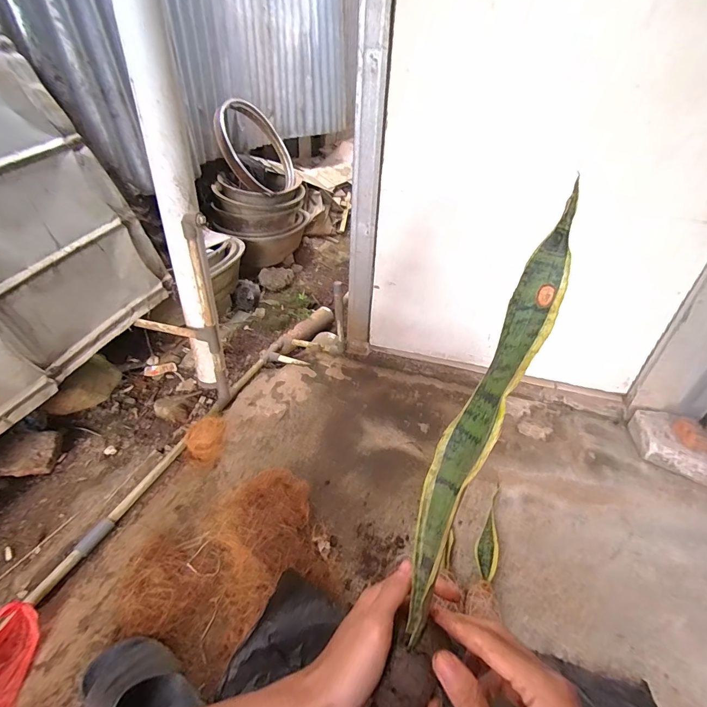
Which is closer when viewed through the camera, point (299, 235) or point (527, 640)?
point (527, 640)

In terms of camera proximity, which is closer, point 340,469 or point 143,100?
point 143,100

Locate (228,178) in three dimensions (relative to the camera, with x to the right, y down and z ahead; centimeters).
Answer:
(-61.3, -85.5, 181.2)

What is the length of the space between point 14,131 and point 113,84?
291 mm

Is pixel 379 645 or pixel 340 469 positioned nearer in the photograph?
pixel 379 645

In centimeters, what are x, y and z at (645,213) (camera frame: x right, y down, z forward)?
(70.9, -34.3, 92.4)

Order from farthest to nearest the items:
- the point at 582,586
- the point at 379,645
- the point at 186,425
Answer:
the point at 186,425, the point at 582,586, the point at 379,645

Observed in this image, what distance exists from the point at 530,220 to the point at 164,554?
1166 millimetres

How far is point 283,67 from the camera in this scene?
212.1 cm

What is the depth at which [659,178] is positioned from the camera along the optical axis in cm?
87.2

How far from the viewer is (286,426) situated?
1.083m

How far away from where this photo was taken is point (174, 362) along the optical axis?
52.21 inches

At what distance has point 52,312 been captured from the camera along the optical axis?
0.918m

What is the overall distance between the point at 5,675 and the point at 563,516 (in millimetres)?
1091

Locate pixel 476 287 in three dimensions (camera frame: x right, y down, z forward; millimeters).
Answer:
(371, -202, 1146)

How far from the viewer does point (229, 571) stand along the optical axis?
73.3 centimetres

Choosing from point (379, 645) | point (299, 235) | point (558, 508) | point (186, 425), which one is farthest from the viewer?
point (299, 235)

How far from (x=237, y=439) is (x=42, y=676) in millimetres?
538

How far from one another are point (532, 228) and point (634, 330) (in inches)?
16.22

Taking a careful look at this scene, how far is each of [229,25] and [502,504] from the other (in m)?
2.162

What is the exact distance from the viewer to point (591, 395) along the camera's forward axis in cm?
119.7

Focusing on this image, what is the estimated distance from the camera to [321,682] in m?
0.253

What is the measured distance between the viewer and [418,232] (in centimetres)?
109.7
